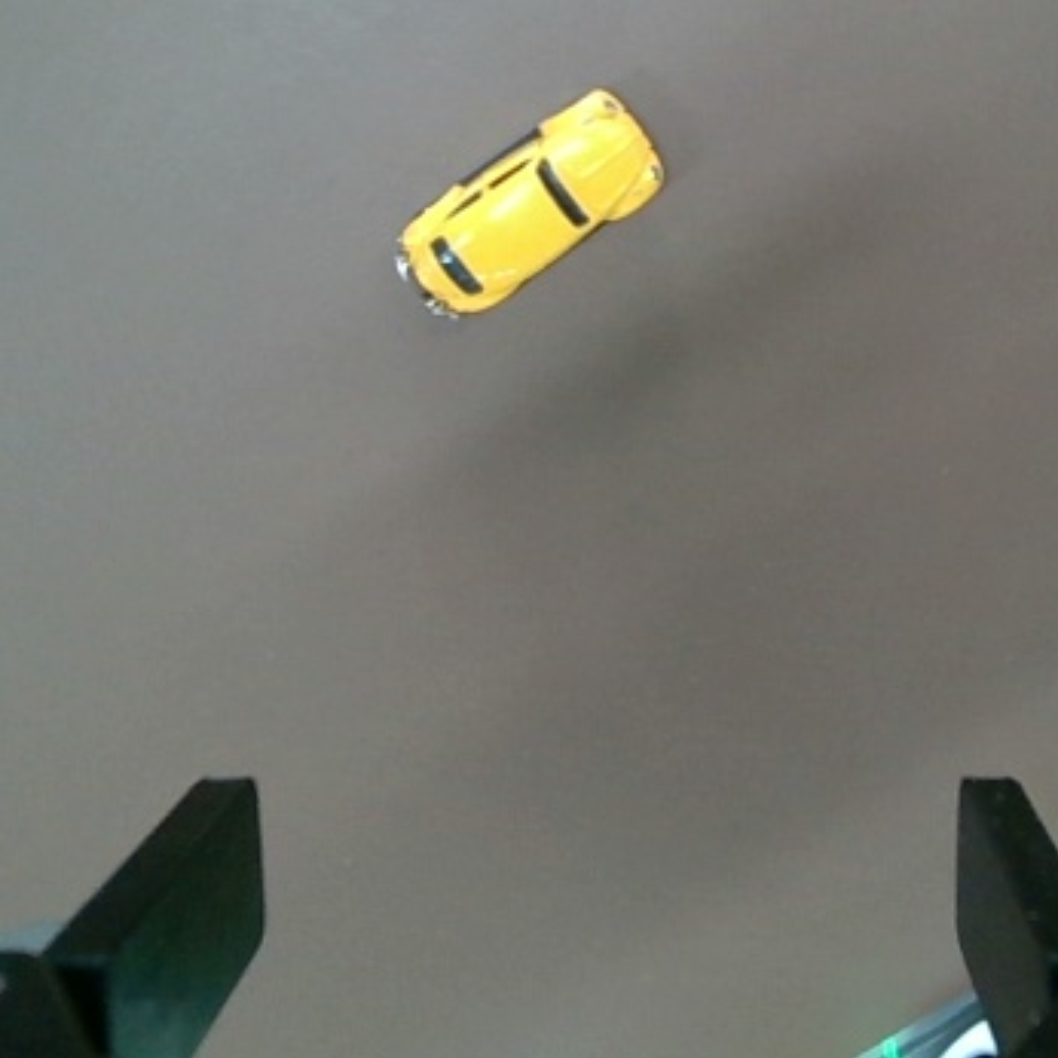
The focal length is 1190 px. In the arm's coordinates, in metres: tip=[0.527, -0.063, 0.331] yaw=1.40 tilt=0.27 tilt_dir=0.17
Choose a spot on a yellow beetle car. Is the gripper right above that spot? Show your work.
Yellow beetle car: pixel (530, 203)
Going straight down, the gripper lands at: (585, 239)
Gap right in the image: about -0.020 m
Gap up in the image: about 0.021 m
Image right, in the arm's axes = (cos(yaw), sin(yaw)) = (cos(1.40), sin(1.40)) = (0.170, 0.985)
Image up, in the arm's axes = (-sin(yaw), cos(yaw)) = (-0.985, 0.170)
Move = gap right * image right + gap up * image up = -0.020 * (0.170, 0.985) + 0.021 * (-0.985, 0.170) = (-0.024, -0.016) m
Goal = tip + move = (0.527, -0.063) + (-0.024, -0.016) = (0.503, -0.079) m
Length of the move = sqrt((-0.024)^2 + (-0.016)^2) = 0.029 m
Lined up (within 0.02 m)? 0.029 >= 0.02, so no
